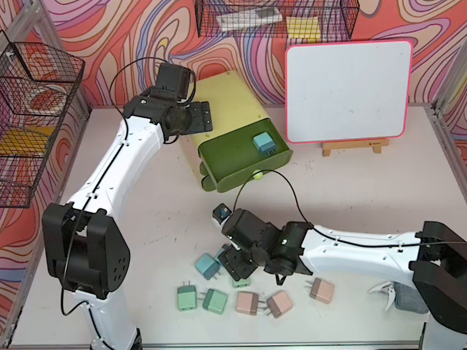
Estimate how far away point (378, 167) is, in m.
1.076
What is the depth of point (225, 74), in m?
0.985
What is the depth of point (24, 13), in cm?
92.2
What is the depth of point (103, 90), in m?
1.210
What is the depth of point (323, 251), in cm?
56.5
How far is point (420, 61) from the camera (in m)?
1.137
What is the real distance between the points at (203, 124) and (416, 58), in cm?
72.9
